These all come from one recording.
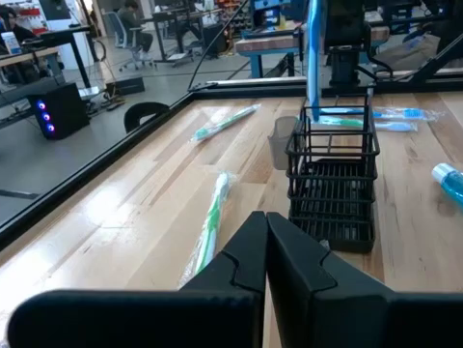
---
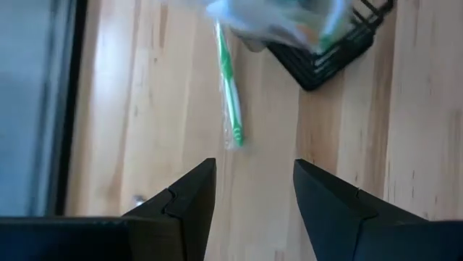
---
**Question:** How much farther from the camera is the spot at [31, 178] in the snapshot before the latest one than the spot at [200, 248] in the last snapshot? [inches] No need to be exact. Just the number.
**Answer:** 98

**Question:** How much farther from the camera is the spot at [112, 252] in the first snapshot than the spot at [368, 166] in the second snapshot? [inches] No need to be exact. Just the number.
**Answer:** 4

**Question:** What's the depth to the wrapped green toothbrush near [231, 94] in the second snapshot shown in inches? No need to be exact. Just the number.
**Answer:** 11

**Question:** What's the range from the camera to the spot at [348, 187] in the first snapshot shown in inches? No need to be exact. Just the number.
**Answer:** 14

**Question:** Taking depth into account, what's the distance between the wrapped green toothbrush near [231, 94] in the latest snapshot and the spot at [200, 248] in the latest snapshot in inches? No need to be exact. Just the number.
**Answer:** 8

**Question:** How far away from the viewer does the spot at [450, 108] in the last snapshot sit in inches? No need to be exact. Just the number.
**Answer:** 9

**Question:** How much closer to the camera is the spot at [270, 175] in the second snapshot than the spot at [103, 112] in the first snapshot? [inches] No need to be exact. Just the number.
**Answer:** 149

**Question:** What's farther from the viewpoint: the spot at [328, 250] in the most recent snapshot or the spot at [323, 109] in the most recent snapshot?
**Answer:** spot at [323, 109] in the most recent snapshot

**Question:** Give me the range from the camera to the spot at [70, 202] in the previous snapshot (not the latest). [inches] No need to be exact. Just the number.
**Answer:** 17

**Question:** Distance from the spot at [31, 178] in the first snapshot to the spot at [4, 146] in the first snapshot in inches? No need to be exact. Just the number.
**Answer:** 48

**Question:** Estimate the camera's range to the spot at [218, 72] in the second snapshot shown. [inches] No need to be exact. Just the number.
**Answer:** 11

